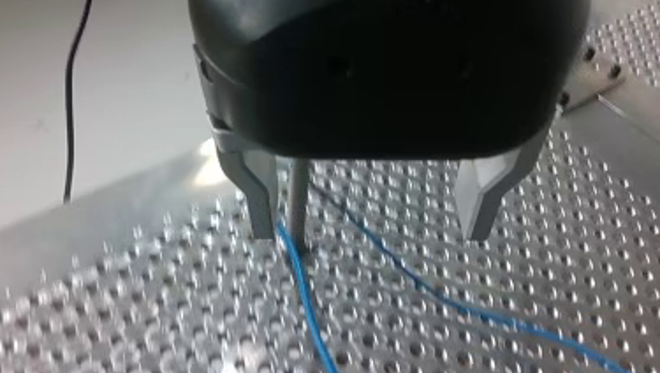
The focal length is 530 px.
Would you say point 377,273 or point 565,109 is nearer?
point 377,273

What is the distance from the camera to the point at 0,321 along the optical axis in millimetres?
305

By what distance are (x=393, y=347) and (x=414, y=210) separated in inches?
4.16

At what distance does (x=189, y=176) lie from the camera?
15.19 inches

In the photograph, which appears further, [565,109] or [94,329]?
[565,109]

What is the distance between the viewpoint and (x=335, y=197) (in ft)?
1.265

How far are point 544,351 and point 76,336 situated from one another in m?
0.275

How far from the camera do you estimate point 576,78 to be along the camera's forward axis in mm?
497

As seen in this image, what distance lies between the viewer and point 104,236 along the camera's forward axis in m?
0.348

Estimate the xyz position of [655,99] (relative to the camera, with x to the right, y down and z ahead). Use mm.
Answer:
(299, -80, 494)

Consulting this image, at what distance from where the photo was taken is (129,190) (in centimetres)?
37.4

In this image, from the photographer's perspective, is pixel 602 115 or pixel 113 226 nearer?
pixel 113 226

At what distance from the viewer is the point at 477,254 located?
1.196 feet

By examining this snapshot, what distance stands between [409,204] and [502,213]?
2.71 inches

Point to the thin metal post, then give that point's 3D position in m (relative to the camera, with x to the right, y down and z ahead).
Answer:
[298,203], at (-0.019, 0.010, 0.314)

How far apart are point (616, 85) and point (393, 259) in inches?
11.96

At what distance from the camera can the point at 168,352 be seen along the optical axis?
30.3 centimetres

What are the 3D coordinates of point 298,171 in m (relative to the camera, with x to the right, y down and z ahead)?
(-0.018, -0.008, 0.299)
